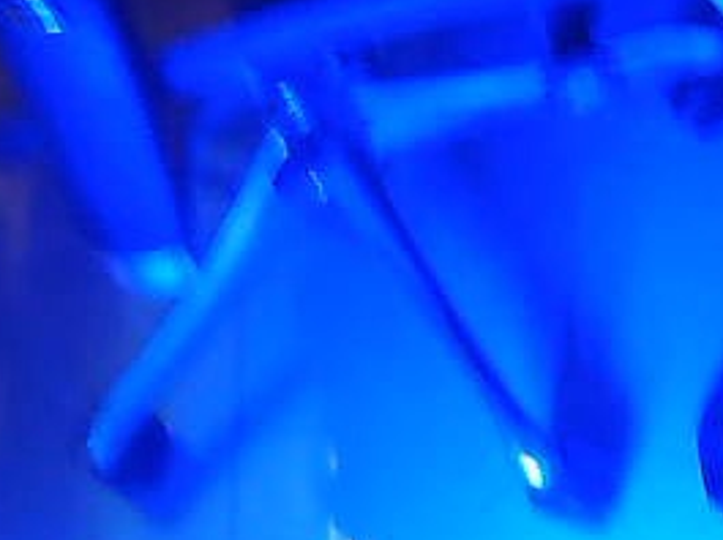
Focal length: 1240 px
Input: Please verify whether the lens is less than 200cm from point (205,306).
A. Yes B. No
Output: A.
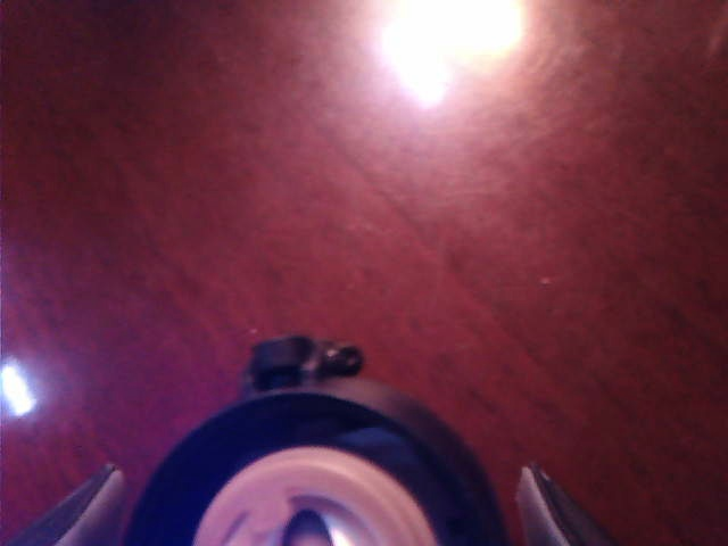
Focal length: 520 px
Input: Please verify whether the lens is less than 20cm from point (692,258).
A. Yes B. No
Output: A.
